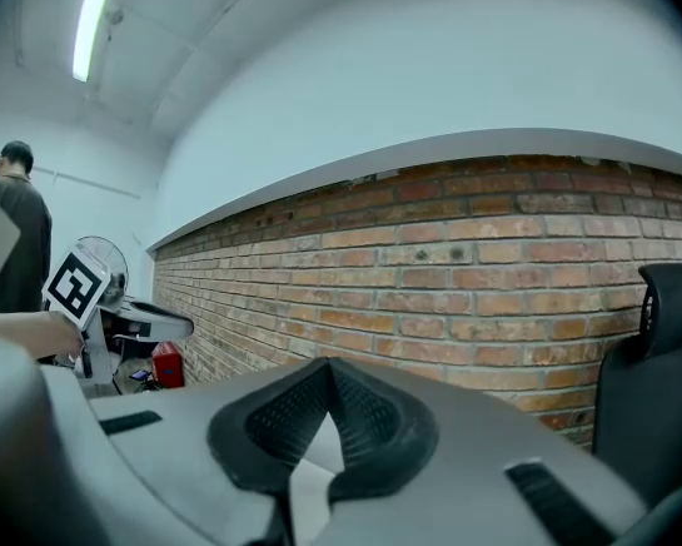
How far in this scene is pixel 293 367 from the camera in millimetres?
94

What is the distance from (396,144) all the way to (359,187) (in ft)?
0.64

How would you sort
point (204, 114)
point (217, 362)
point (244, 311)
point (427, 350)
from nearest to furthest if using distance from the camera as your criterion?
point (427, 350) → point (244, 311) → point (217, 362) → point (204, 114)

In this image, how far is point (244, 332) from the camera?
74.0 centimetres

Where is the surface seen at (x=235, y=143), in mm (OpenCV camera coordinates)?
(-461, -564, 651)

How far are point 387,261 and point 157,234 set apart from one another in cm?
198.6

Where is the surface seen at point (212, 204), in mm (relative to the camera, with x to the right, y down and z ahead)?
(-561, -291, 689)

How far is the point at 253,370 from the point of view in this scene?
0.70 metres

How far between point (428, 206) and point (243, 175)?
0.62m

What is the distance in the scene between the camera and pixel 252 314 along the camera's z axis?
2.365ft

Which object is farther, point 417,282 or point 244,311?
point 244,311

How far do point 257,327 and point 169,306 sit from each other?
1.36 metres

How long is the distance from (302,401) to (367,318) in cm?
42.6

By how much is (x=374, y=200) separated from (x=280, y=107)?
0.51 m

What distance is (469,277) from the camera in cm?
38.5

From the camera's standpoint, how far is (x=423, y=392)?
0.227ft

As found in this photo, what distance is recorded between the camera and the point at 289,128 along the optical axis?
1.601 ft

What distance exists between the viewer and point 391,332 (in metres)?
0.46

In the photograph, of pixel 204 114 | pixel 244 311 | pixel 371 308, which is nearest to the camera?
pixel 371 308

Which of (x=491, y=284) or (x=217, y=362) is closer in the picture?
(x=491, y=284)

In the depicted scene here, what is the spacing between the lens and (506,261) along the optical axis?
0.35m

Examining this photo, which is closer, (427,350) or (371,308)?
(427,350)

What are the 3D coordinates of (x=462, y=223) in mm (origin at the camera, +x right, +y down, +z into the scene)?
(287, -112, 395)
